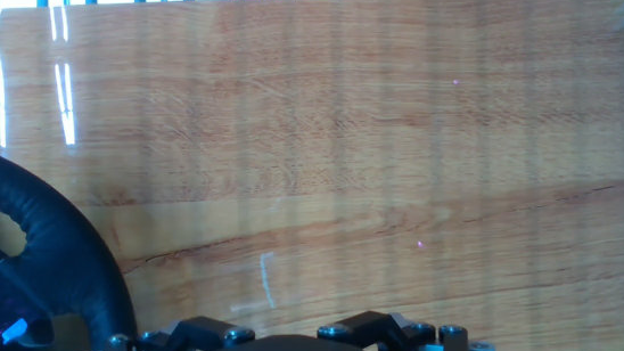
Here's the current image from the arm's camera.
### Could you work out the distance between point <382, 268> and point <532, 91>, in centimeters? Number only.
19.1

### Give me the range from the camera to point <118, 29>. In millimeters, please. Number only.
416

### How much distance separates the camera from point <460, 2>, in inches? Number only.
17.0

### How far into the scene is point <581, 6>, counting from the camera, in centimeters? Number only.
43.6

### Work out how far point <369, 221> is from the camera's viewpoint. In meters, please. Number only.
0.425

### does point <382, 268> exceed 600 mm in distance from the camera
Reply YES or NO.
NO

